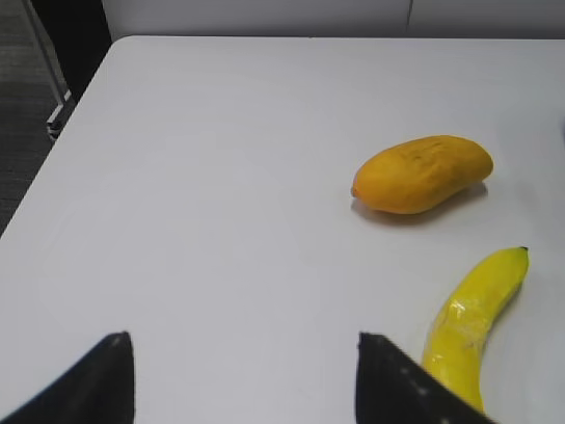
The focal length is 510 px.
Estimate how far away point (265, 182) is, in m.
0.484
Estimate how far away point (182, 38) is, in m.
0.666
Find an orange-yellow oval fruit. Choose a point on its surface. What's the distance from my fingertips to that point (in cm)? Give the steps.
Where the fingertips would meet: pixel (245, 372), depth: about 12.0 cm
Orange-yellow oval fruit: pixel (413, 176), depth: about 41.2 cm
Ahead = object depth - fingertip depth = 41.2 - 12.0 = 29.2 cm
Right of the fingertips: about 14.1 cm
Down from the fingertips: about -8.0 cm
Distance = sqrt(ahead^2 + right^2 + down^2) = sqrt(29.2^2 + 14.1^2 + (-8.0)^2) = 33.4 cm
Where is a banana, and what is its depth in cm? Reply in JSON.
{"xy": [464, 321], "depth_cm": 32.3}
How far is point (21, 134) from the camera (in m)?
1.704
